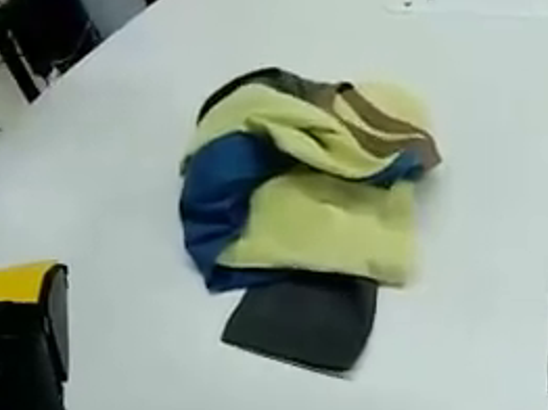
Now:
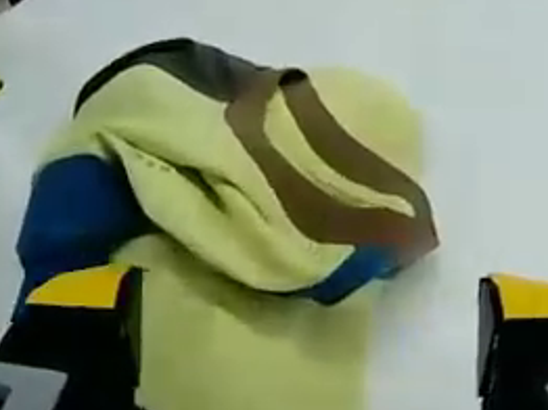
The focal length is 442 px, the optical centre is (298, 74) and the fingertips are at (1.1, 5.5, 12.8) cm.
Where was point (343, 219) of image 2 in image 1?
[389, 143]
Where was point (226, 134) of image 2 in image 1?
[321, 112]
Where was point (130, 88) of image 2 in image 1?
[255, 94]
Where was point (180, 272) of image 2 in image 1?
[303, 189]
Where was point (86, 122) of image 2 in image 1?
[229, 115]
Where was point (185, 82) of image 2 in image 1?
[281, 92]
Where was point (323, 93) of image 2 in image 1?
[364, 93]
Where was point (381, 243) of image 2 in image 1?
[410, 152]
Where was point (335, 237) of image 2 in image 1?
[388, 152]
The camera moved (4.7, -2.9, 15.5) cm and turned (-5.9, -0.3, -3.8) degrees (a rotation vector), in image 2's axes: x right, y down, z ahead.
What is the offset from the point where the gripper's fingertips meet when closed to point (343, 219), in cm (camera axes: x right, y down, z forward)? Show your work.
Match in image 1: (389, 143)
Lens distortion: small
Without the rotation = (389, 143) rotated by (5.9, 0.3, 3.8) degrees = (387, 103)
Disparity in y = 103 - 219 = -116 px
Pixels from centre = 103 - 74 = 29 px
Depth = (focal length × move down - pixels from centre × move ahead) / disparity = (442 × (-2.9) - 29 × 15.5) / (-116) = (-1281.8 - 449.5) / (-116) = -1731.3 / (-116) = 14.9 cm
Right of the camera ≈ 1.6 cm
Down from the camera ≈ 5.1 cm
Offset = (right, down, depth) - fingertips = (1.6, 5.1, 14.9) - (1.1, 5.5, 12.8) = (0.5, -0.4, 2.1) cm
Is that point where the fingertips would close? no
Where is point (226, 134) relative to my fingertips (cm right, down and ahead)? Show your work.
Match in image 1: (321, 112)
Lens distortion: small
Without the rotation = (321, 112) rotated by (5.9, 0.3, 3.8) degrees = (322, 68)
Disparity in x = 322 - 226 = 96 px
Pixels from centre = 322 - 298 = 24 px
Depth = (focal length × move right - pixels from centre × move ahead) / disparity = (442 × 4.7 - 24 × 15.5) / 96 = (2077.4 - 372) / 96 = 1705.4 / 96 = 17.8 cm
Right of the camera = (x - centre x) × depth / focal length = (226 - 298) × 17.8 / 442 = -2.9 cm
Down from the camera = (y - centre y) × depth / focal length = (134 - 74) × 17.8 / 442 = 2.4 cm
Offset = (right, down, depth) - fingertips = (-2.9, 2.4, 17.8) - (1.1, 5.5, 12.8) = (-4.0, -3.1, 5.0) cm
Is that point where the fingertips would close? no
